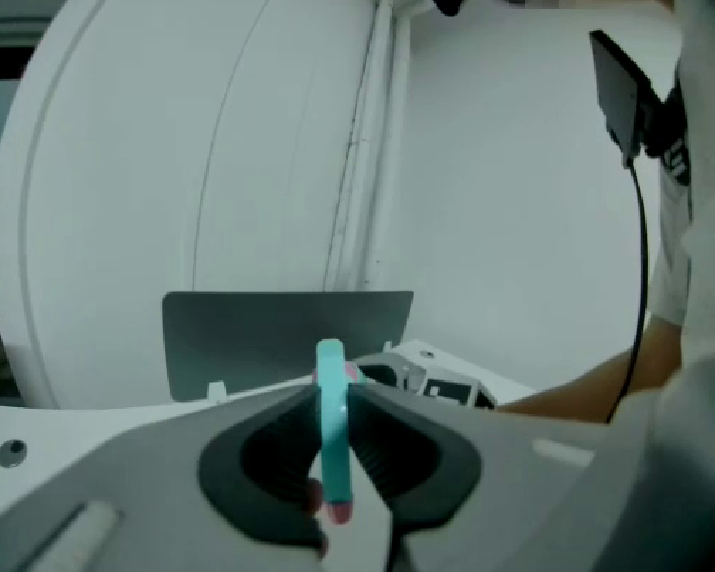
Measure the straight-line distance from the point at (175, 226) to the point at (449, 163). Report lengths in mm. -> 1059
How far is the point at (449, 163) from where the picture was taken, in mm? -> 856
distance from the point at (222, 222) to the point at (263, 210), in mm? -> 135
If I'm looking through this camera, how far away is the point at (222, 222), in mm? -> 509
